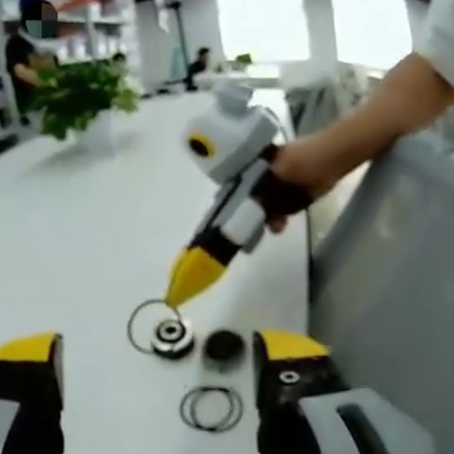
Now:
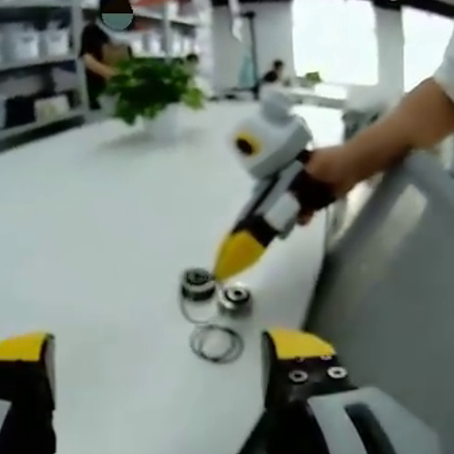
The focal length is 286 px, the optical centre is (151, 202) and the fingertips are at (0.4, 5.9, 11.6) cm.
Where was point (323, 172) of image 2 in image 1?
[294, 171]
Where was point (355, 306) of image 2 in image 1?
[350, 322]
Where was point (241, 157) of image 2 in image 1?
[197, 160]
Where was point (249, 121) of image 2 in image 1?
[202, 118]
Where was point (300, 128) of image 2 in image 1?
[264, 120]
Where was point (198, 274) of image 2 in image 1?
[169, 327]
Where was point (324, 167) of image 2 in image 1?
[295, 165]
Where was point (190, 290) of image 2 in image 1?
[164, 349]
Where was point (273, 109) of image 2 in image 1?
[230, 102]
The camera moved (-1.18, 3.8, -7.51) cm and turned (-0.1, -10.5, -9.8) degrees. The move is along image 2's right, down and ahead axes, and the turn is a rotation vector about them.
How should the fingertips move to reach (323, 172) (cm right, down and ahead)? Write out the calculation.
Same point in image 1: (294, 171)
Lens distortion: too large to triangulate
Estimated depth ~ 25.3 cm
Right of the camera ~ 17.4 cm
Down from the camera ~ -3.1 cm
Offset = (right, down, depth) - fingertips = (17.4, -3.1, 25.3) - (0.4, 5.9, 11.6) = (17.0, -9.0, 13.7) cm
Would the fingertips close on that exact spot? no
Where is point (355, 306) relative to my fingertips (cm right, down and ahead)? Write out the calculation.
Same point in image 1: (350, 322)
Lens distortion: too large to triangulate
Estimated depth ~ 24.2 cm
Right of the camera ~ 22.5 cm
Down from the camera ~ 11.5 cm
Offset = (right, down, depth) - fingertips = (22.5, 11.5, 24.2) - (0.4, 5.9, 11.6) = (22.1, 5.6, 12.6) cm
Would the fingertips close on that exact spot? no
